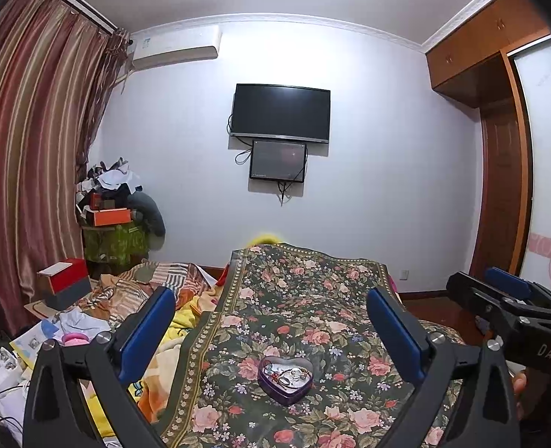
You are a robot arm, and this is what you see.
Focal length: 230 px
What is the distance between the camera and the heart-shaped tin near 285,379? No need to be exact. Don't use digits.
Thirty-three centimetres.
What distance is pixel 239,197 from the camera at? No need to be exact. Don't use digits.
One hundred seventy-five centimetres.
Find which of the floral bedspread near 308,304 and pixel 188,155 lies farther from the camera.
Pixel 188,155.
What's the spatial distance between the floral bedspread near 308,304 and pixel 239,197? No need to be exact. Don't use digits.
One hundred twenty centimetres.
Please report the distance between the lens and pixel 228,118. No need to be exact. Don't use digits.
One hundred sixty-five centimetres.
